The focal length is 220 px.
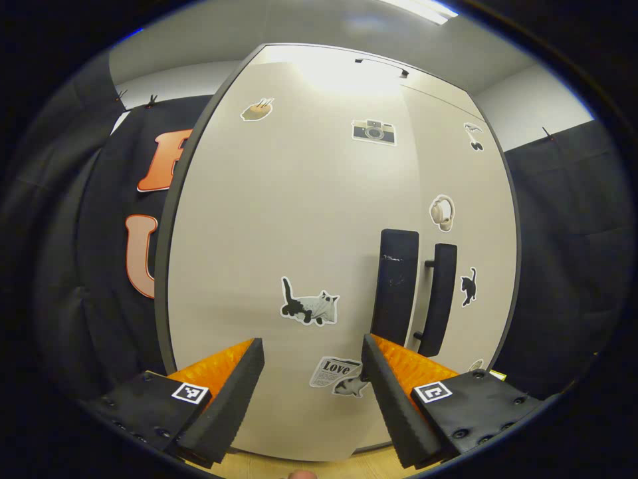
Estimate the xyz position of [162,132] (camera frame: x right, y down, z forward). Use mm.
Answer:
(-565, -451, 521)

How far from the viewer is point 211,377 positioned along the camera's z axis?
0.081 m

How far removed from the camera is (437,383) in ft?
0.224

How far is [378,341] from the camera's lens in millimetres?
133

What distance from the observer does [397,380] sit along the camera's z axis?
0.085 meters

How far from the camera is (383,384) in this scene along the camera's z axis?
0.291 feet

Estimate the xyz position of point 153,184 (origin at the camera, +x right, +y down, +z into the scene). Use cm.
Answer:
(-51.8, -20.2, 50.0)

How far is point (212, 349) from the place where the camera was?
7.30 inches

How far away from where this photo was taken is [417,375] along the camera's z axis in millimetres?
86

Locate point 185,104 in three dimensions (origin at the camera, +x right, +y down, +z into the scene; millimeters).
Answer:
(-517, -611, 546)

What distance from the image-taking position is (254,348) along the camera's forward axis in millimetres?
129

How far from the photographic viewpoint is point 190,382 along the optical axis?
7.0 centimetres
